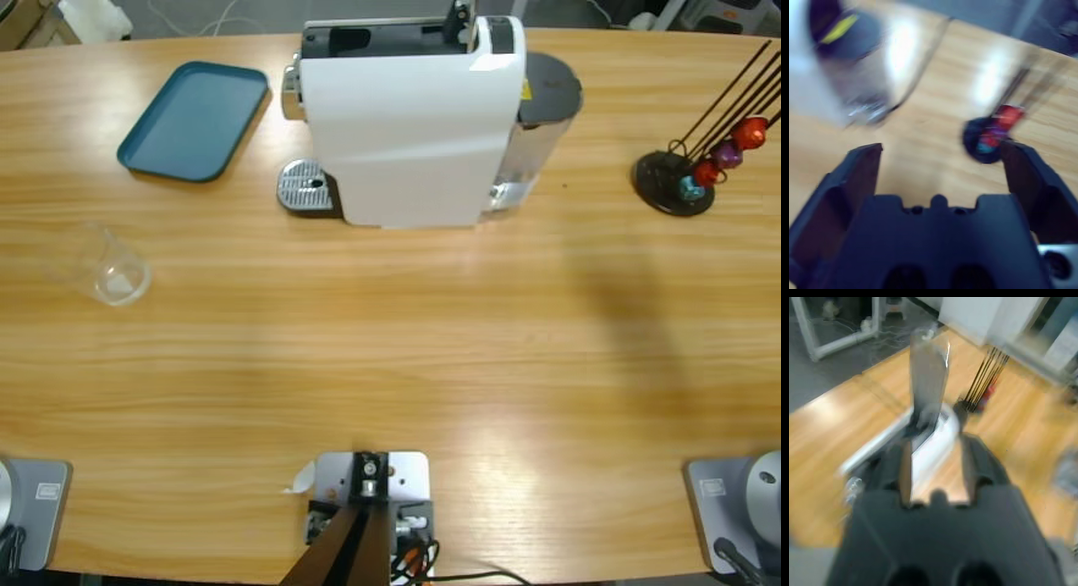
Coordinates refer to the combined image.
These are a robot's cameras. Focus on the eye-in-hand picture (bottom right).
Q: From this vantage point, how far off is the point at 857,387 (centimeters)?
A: 59.1 centimeters
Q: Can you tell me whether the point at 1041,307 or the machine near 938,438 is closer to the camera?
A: The machine near 938,438
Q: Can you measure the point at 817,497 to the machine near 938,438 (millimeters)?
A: 323 millimeters
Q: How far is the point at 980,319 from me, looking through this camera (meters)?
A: 1.920 meters
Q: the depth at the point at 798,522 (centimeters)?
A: 37.2 centimeters
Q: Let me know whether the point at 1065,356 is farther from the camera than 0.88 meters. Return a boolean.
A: True
